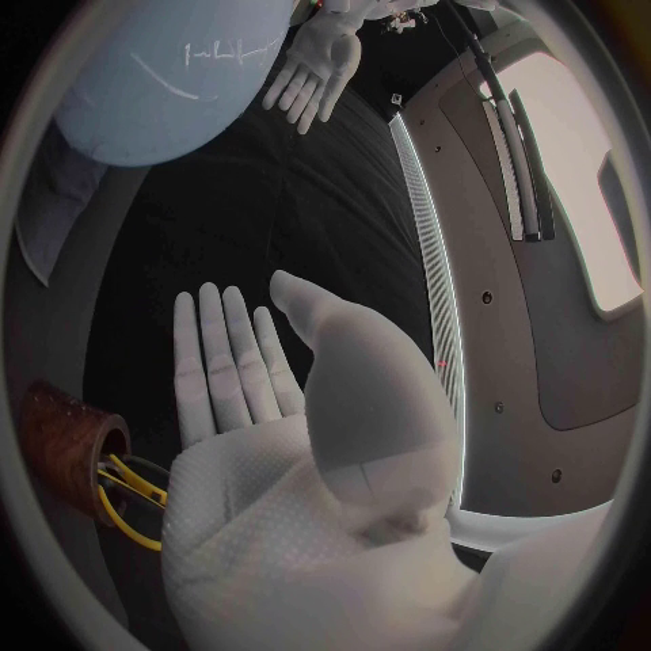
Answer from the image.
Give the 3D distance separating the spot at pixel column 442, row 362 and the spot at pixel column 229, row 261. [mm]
1453
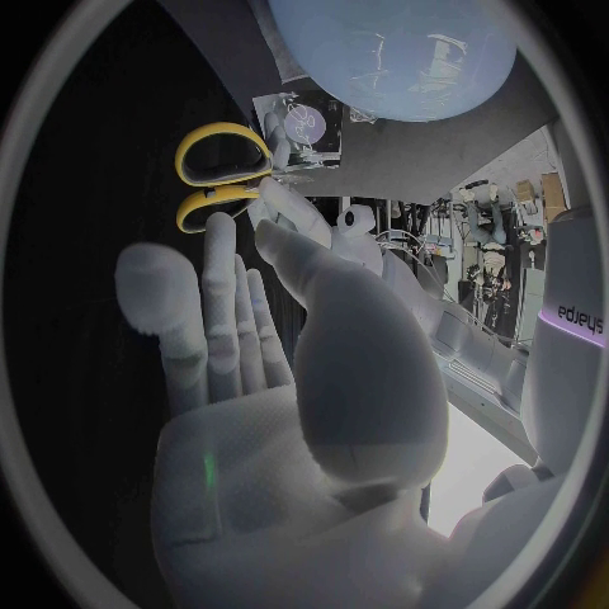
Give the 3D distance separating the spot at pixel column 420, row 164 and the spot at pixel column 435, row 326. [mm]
339
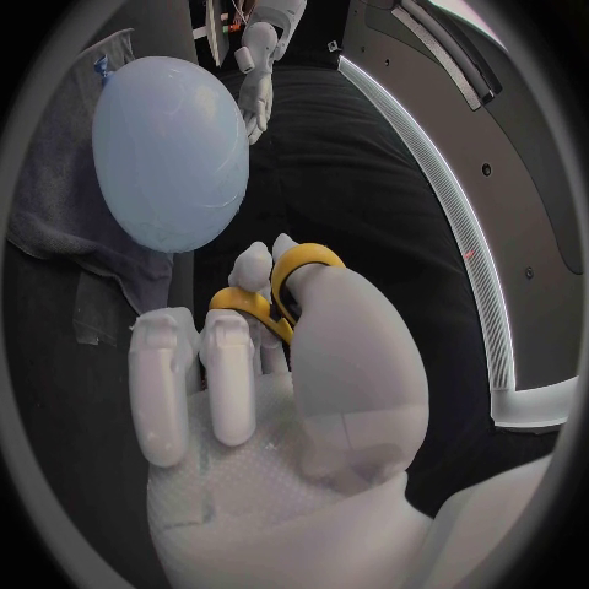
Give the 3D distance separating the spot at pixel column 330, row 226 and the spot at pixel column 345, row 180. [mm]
319
